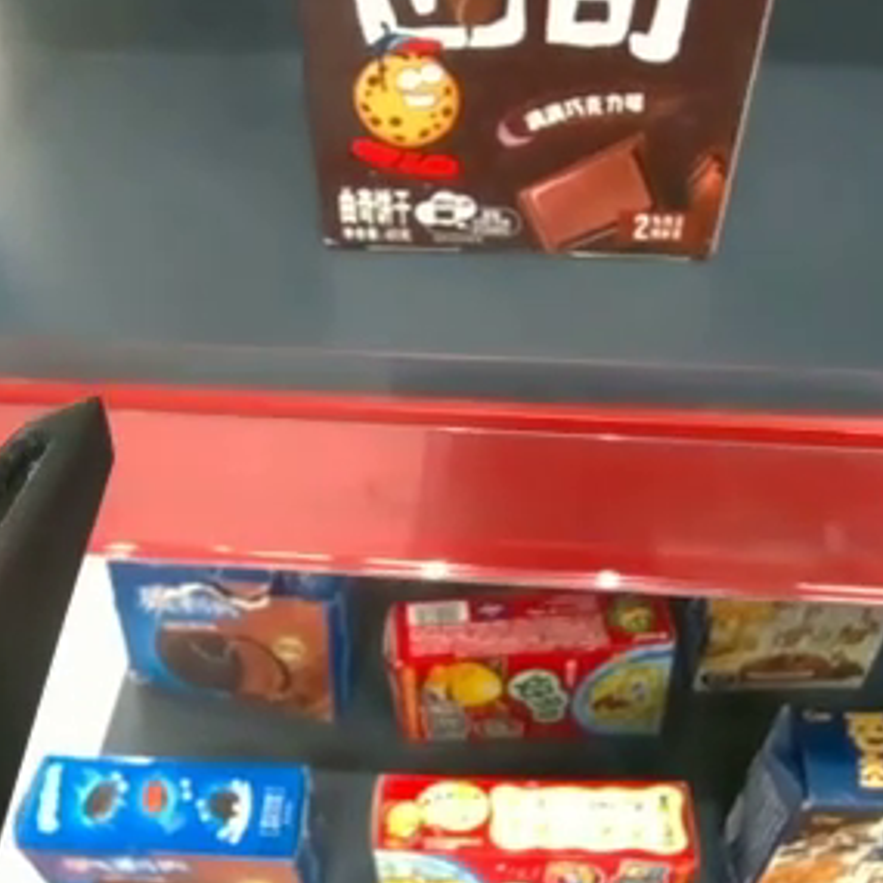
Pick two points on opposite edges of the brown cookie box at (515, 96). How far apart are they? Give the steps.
Real span ~ 8.9 cm
Edges: (308, 96), (748, 96)
Apparent span = 748 - 308 = 440 px
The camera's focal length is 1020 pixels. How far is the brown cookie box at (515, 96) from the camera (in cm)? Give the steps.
Distance = focal length * real span / apparent span = 1020 * 8.9 / 440 = 20.6 cm
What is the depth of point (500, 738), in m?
0.575
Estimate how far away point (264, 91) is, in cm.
28.9
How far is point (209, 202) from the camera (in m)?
0.252
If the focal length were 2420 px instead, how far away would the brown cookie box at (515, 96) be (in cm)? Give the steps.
Distance = focal length * real span / apparent span = 2420 * 8.9 / 440 = 49.0 cm
